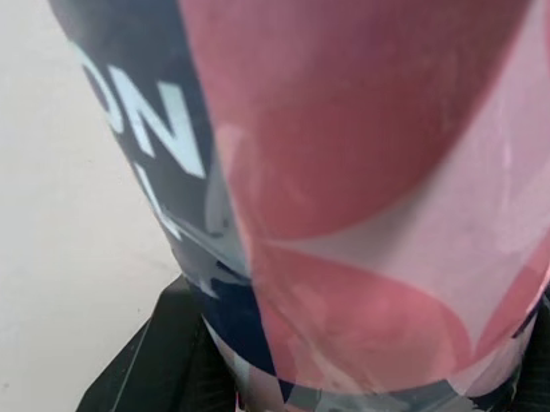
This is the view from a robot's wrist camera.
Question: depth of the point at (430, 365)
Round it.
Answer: It's about 2 inches away.

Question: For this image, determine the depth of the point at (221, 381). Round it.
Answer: About 3 inches.

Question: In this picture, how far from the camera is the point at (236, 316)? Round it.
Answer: The point at (236, 316) sits about 2 inches away.

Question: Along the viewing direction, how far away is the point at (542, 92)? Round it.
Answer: About 2 inches from the camera.

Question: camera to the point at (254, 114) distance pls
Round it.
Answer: It's about 2 inches away.

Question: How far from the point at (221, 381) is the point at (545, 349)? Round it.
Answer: It comes to 2 inches.

